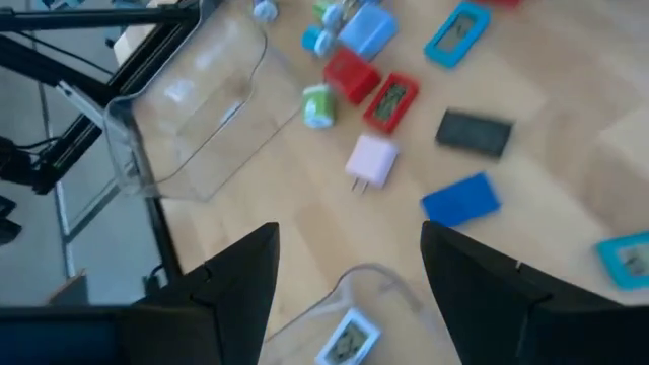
A box must be placed so both the blue block at x=461, y=199 and the red block at x=352, y=75 are to its left in the image. Which one should it sit just beside, the red block at x=352, y=75 or the blue block at x=461, y=199? Return JSON.
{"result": "the blue block"}

Which horizontal direction in the camera image points from the black block at x=473, y=132 toward the pink block at x=372, y=160: left or right? Return JSON.
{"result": "left"}

To wedge a folded napkin into the gap between the black block at x=473, y=132 and the pink block at x=372, y=160, which side of the black block at x=473, y=132 should it go against, from the camera's view: right or left? Return JSON.
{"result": "left"}

Which direction of camera yaw, right or left, would take the blue block at x=461, y=199 farther from the middle of the image? Return JSON.
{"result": "left"}

